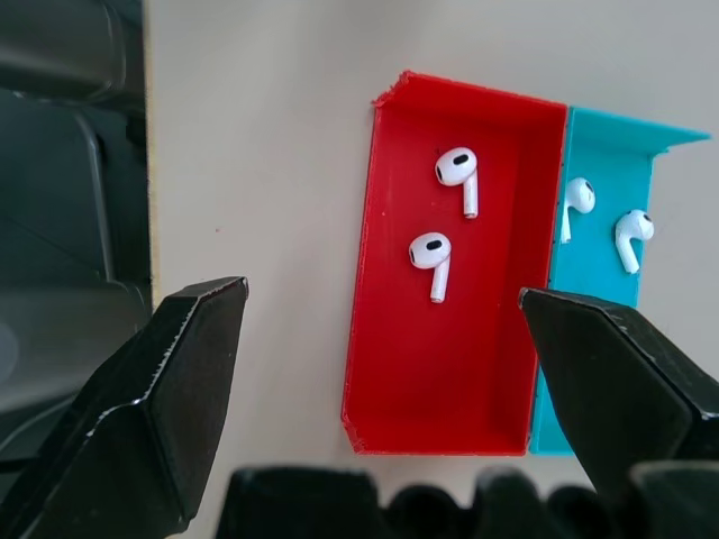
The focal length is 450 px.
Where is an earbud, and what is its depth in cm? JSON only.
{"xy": [430, 249], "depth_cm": 19.3}
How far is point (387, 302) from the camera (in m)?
0.201
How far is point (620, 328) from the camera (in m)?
0.070
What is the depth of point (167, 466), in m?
0.061
